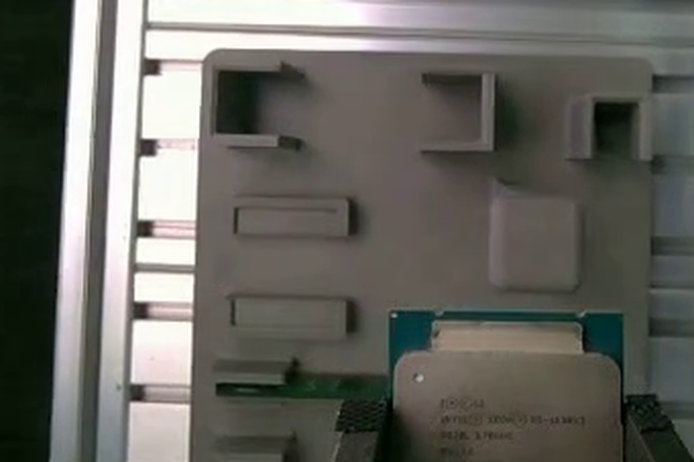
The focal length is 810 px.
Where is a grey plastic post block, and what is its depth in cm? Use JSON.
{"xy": [430, 192], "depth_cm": 39.0}
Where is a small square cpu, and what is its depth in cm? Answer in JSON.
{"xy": [507, 399], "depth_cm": 15.0}
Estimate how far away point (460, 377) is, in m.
0.150
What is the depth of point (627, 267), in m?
0.389
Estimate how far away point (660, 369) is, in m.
0.394
